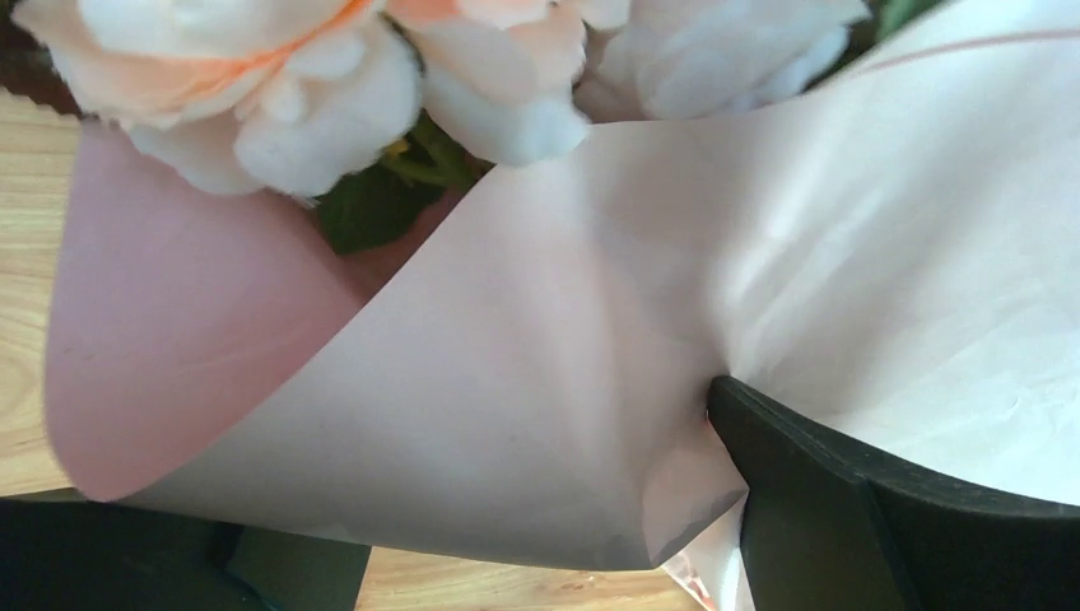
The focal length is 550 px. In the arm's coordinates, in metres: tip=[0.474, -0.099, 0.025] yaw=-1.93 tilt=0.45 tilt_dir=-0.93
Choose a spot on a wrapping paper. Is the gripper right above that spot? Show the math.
Wrapping paper: at (819, 245)
Going straight down, the gripper lands at: (547, 379)
Offset right in the picture ≈ 0.059 m
Offset up in the picture ≈ 0.042 m
Picture right, in the arm's axes = (cos(yaw), sin(yaw)) = (cos(-1.93), sin(-1.93)) = (-0.352, -0.936)
Picture up, in the arm's axes = (-sin(yaw), cos(yaw)) = (0.936, -0.352)
Move = offset right · picture right + offset up · picture up = 0.059 · (-0.352, -0.936) + 0.042 · (0.936, -0.352) = (0.019, -0.070) m
Target = tip + move = (0.474, -0.099) + (0.019, -0.070) = (0.493, -0.169) m
Distance to move = √(0.019² + (-0.070)²) = 0.073 m
Lined up (within 0.02 m)? 0.073 ≥ 0.02, so no
